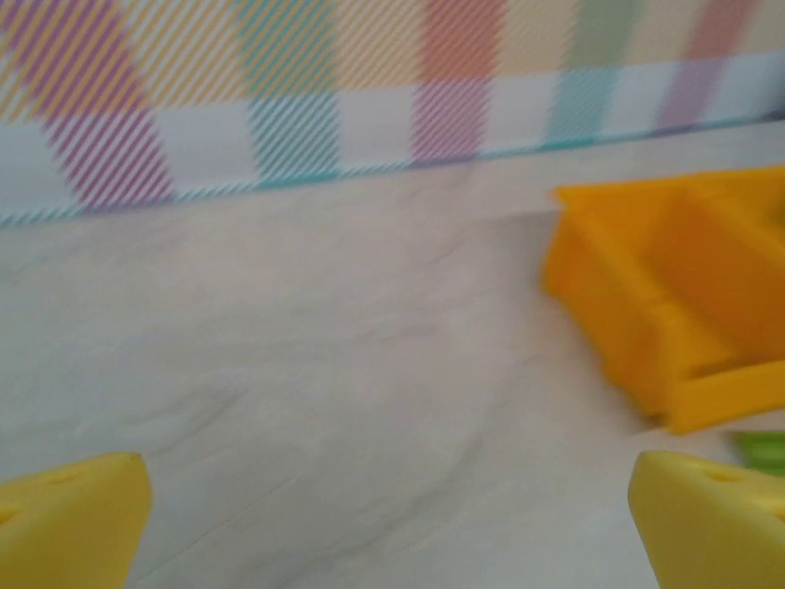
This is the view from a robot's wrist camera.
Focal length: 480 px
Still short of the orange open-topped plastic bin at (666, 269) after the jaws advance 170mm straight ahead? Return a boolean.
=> true
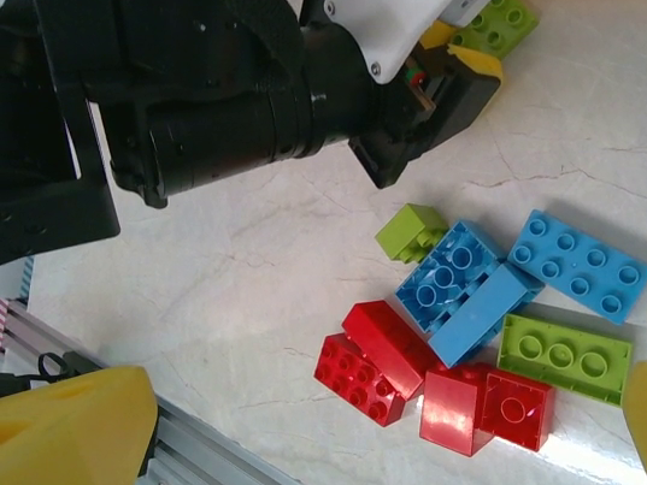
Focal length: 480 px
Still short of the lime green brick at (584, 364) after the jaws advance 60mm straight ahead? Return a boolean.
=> true
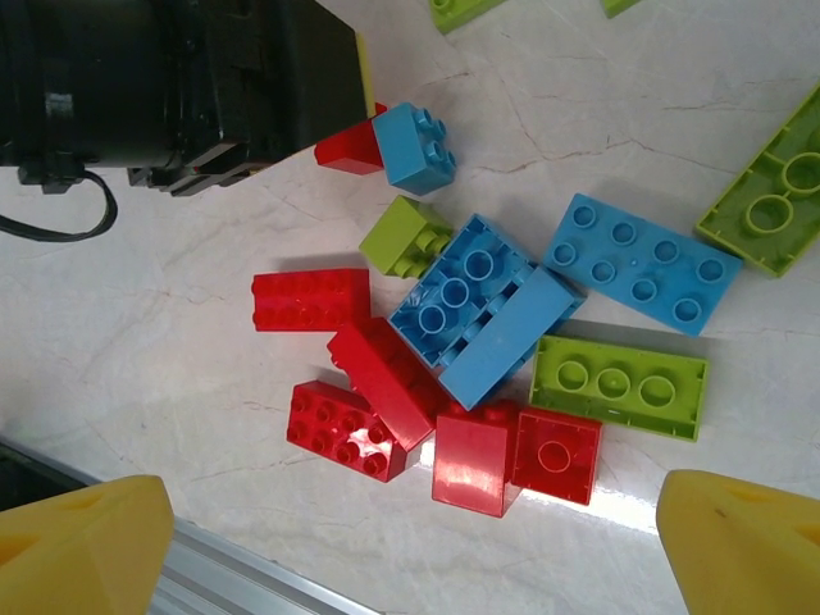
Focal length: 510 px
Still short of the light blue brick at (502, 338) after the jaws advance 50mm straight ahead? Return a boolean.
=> true
